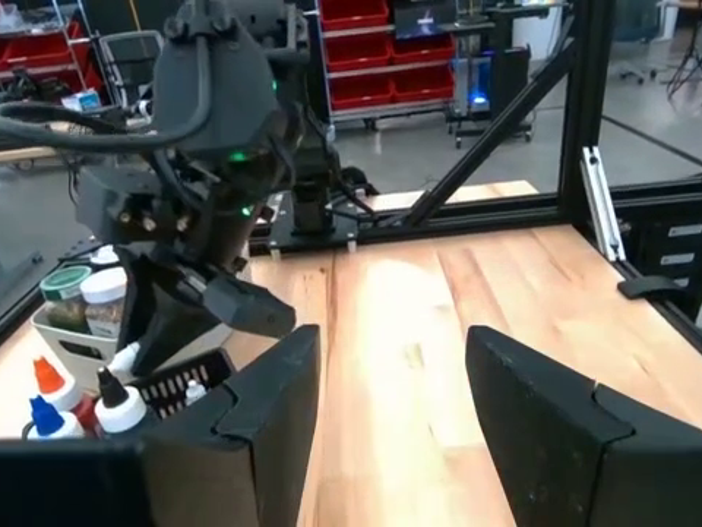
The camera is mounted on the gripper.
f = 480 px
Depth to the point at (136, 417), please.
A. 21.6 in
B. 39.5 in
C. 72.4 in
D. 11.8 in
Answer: D. 11.8 in
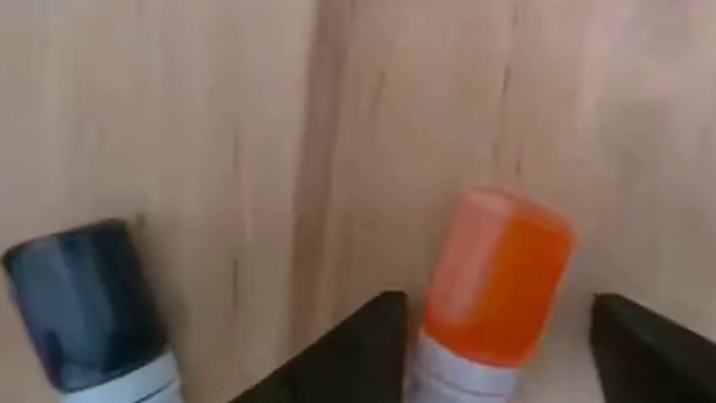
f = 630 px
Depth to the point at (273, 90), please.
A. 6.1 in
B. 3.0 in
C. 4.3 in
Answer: C. 4.3 in
